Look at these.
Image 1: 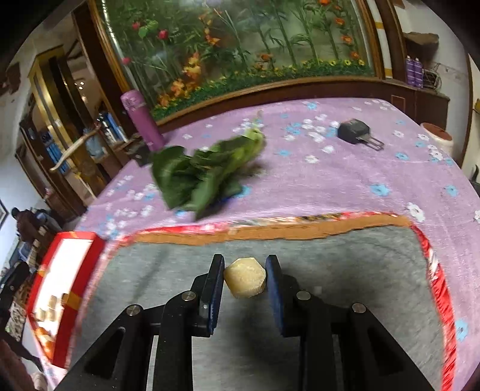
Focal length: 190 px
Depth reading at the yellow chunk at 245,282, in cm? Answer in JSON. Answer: {"estimate_cm": 11.0}
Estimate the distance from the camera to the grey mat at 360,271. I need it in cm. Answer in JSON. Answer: {"estimate_cm": 12.1}
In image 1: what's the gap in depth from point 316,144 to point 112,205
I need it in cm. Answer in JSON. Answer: {"estimate_cm": 9.8}
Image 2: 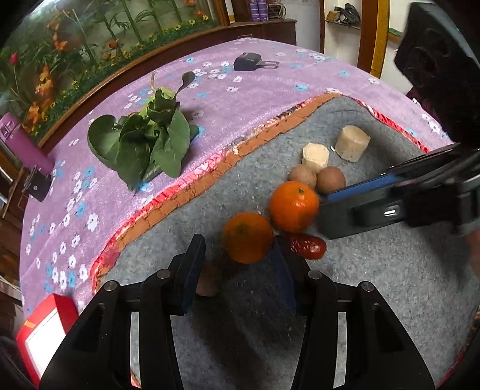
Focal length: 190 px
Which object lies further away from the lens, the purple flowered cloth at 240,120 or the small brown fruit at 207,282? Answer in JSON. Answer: {"estimate": "purple flowered cloth"}
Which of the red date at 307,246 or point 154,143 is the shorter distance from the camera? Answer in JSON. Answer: {"estimate": "red date at 307,246"}
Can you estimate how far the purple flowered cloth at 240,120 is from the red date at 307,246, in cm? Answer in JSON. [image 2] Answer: {"estimate_cm": 16.3}
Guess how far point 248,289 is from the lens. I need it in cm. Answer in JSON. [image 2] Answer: {"estimate_cm": 11.5}
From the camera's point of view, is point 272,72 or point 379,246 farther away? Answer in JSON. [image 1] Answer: {"estimate": "point 272,72"}
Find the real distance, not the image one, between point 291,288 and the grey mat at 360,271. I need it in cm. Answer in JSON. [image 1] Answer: {"estimate_cm": 8.0}
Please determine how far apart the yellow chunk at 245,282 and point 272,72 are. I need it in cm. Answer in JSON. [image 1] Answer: {"estimate_cm": 128.5}
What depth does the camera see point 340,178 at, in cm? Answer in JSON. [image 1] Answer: {"estimate_cm": 20.5}
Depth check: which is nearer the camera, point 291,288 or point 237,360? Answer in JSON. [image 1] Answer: {"estimate": "point 291,288"}
